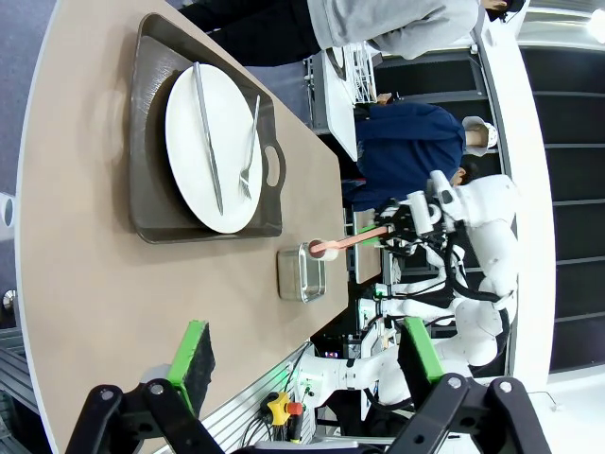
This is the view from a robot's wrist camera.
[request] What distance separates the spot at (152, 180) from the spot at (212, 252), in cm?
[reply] About 15.4 cm.
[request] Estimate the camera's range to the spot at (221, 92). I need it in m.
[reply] About 0.503 m.
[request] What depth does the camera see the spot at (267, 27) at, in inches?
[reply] About 38.9 in.
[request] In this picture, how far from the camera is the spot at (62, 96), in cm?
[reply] About 25.6 cm.
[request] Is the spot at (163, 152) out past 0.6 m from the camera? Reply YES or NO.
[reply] NO.
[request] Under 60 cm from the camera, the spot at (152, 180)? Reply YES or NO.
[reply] YES.
